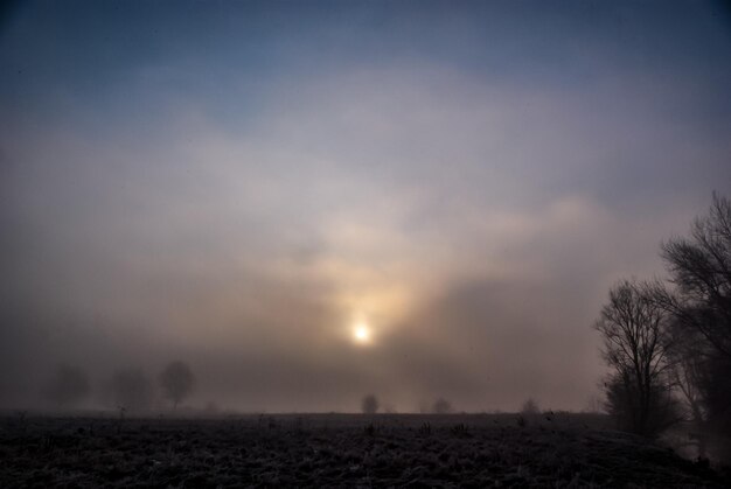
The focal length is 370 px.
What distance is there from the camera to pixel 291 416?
37.8 metres

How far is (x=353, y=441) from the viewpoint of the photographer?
17938mm

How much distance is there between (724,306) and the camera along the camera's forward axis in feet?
71.6

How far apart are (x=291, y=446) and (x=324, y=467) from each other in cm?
334

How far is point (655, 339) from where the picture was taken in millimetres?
29156

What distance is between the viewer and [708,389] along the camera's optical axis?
26.5m

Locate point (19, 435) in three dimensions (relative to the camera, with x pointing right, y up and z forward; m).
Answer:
(-14.83, -8.20, 15.97)

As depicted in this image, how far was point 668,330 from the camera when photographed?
30672 mm

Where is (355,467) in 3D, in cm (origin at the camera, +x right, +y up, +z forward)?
(-37, -832, 1391)

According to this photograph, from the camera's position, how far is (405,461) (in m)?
14.7

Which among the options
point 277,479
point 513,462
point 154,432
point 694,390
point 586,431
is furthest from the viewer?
point 694,390

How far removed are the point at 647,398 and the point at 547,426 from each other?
10.9 m

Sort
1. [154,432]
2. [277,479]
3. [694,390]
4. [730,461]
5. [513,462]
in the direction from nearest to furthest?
[277,479]
[513,462]
[154,432]
[730,461]
[694,390]

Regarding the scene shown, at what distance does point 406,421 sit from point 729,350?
20.7 m

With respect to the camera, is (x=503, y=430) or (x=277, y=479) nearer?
(x=277, y=479)

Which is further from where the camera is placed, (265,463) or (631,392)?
(631,392)

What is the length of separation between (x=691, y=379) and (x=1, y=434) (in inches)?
2030

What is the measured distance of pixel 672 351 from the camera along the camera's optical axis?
30.7m

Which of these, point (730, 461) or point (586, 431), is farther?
point (730, 461)

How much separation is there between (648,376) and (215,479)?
30993mm

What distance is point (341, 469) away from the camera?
13.9 metres

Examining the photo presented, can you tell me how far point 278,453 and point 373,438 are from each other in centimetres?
510

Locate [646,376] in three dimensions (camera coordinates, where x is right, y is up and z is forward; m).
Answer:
(21.33, -10.02, 28.31)
